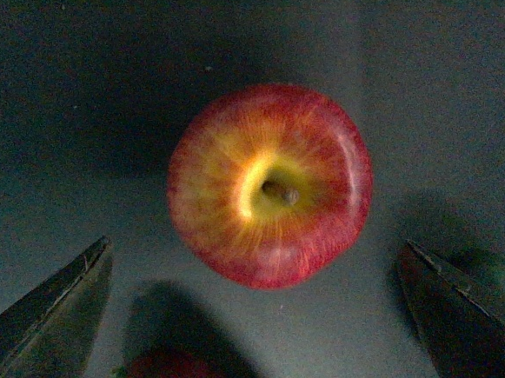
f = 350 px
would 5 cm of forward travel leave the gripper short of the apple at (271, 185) No.
